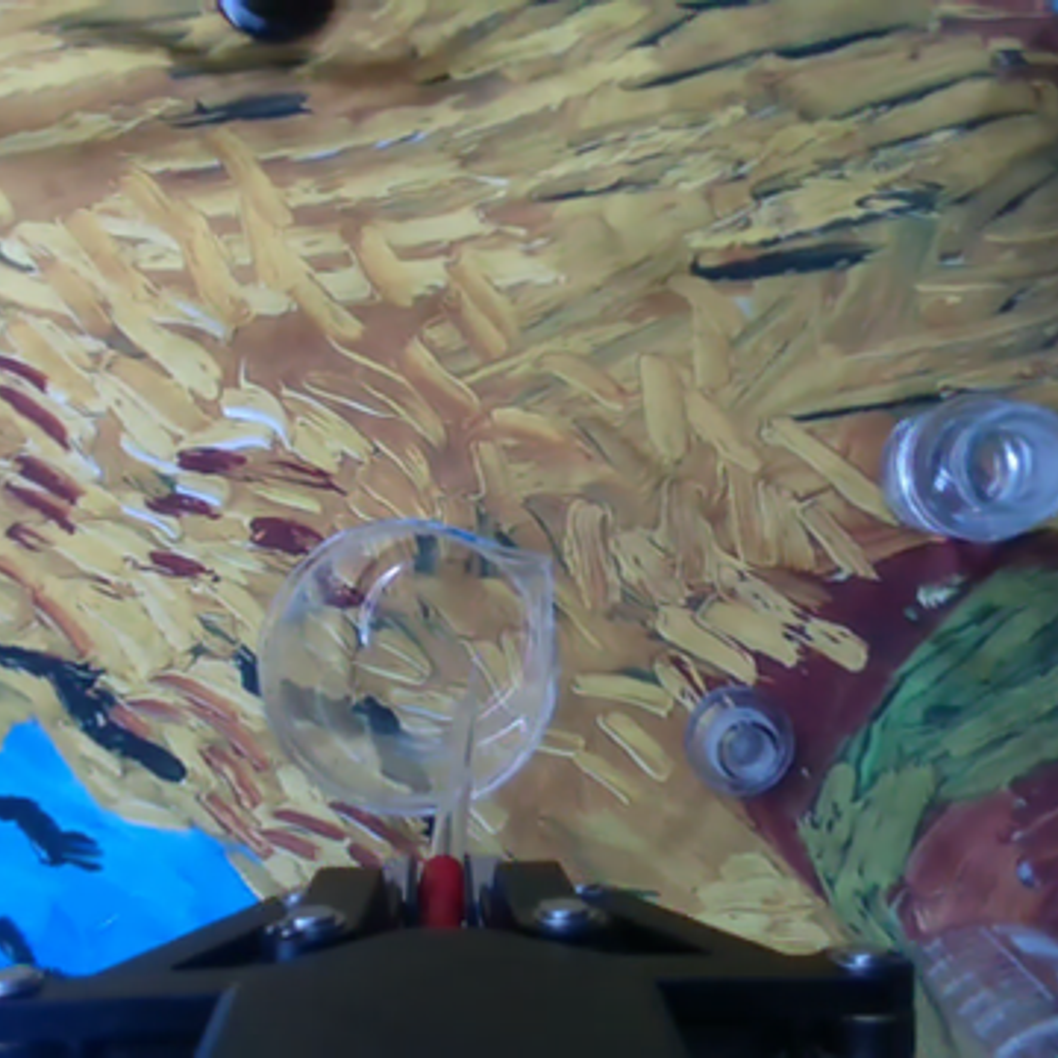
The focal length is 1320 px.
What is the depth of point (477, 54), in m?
0.477
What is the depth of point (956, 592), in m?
0.469
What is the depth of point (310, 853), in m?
0.484
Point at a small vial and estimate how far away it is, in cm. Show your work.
Pixel: (745, 742)
Opposite edges: (699, 702), (778, 781)
Size in pixels = sqrt((778 - 699)^2 + (781 - 702)^2) = 112 px
Real size ≈ 3.9 cm
Depth = focal length * real size / size in pixels = 1320 * 3.9 / 112 = 46.0 cm
